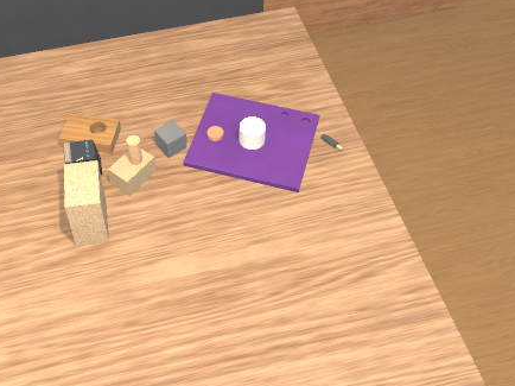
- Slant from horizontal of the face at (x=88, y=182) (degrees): 0
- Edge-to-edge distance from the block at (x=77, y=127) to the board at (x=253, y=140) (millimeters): 121
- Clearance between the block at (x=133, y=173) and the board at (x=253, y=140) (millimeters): 46
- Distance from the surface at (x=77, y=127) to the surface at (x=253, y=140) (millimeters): 292
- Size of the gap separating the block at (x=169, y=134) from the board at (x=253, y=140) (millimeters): 6
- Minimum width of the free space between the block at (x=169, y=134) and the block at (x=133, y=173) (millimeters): 32
